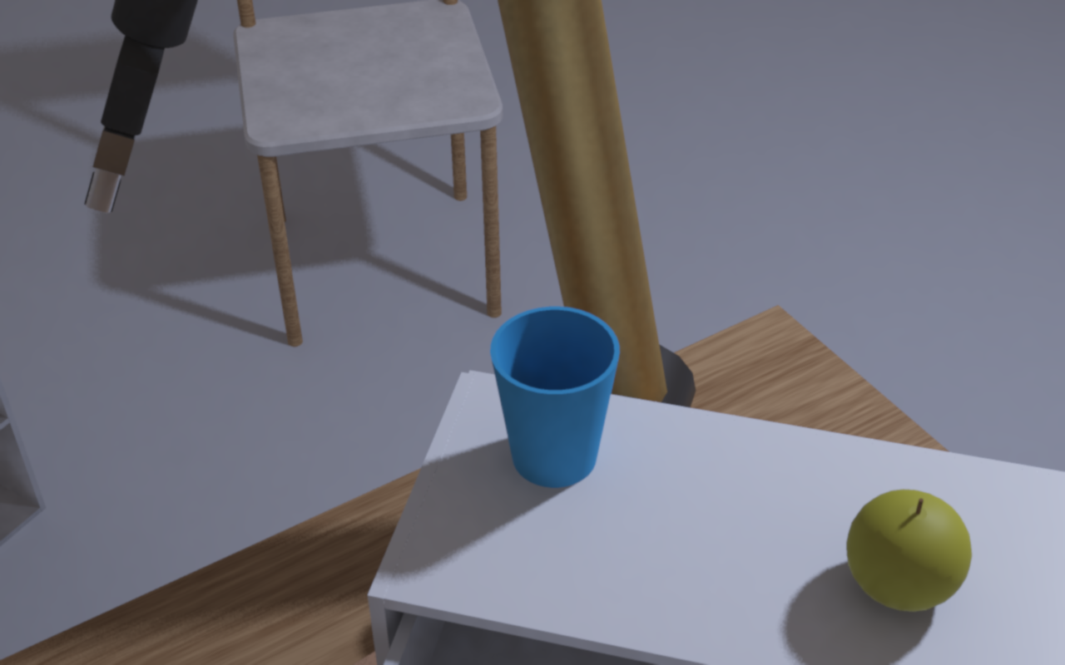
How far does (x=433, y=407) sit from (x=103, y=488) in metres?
0.579

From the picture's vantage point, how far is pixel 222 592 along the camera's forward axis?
139.6cm

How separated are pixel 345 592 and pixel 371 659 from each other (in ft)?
0.457

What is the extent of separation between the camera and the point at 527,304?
109.99 inches

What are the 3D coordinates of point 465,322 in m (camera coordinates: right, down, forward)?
(-0.127, -0.018, 2.756)

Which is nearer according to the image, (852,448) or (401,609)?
(401,609)

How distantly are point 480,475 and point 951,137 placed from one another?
101.00 inches

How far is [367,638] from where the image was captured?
1.354 meters

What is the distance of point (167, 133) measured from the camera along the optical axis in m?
3.237

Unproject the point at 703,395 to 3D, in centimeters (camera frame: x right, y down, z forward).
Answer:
(18.8, 6.9, 159.1)

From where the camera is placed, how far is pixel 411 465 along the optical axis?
248.3cm

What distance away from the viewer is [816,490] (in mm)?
866

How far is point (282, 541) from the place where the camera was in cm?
144.2

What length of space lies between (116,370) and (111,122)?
58.76 inches

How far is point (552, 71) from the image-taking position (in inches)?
43.11

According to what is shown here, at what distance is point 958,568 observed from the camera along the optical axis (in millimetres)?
767

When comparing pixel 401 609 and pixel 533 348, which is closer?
pixel 401 609

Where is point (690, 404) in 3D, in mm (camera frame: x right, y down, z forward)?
(150, 68, 1377)

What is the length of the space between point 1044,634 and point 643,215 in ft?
7.382

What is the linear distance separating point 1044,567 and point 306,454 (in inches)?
71.57
